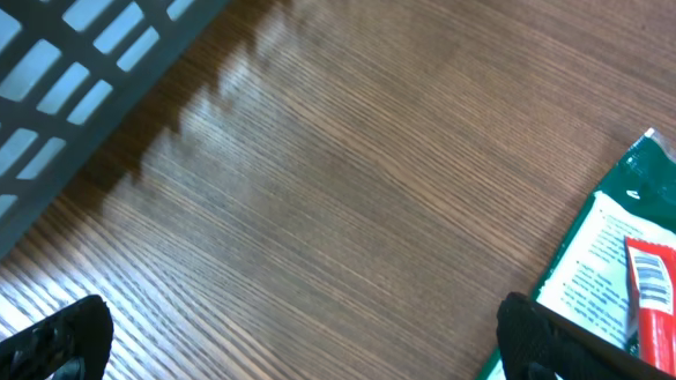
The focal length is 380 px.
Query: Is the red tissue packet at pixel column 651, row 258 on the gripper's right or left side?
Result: Right, as far as I can tell.
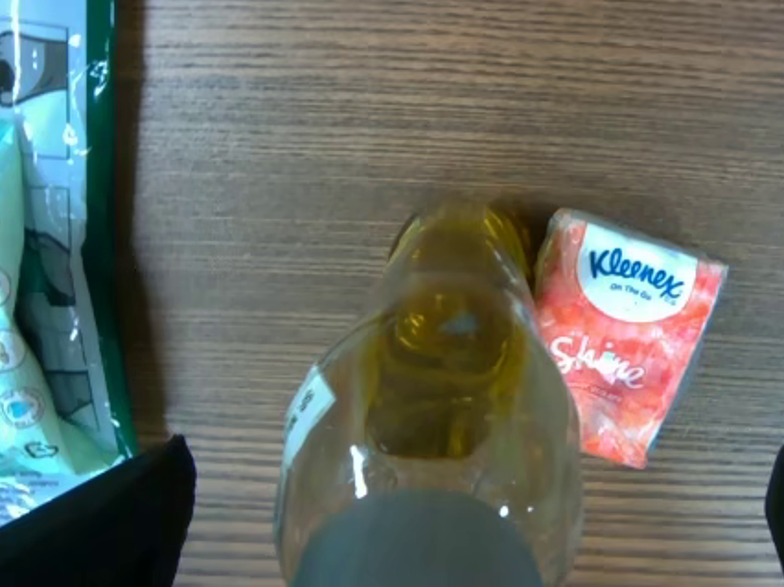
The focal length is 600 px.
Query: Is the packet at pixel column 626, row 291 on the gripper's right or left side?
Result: Right, as far as I can tell.
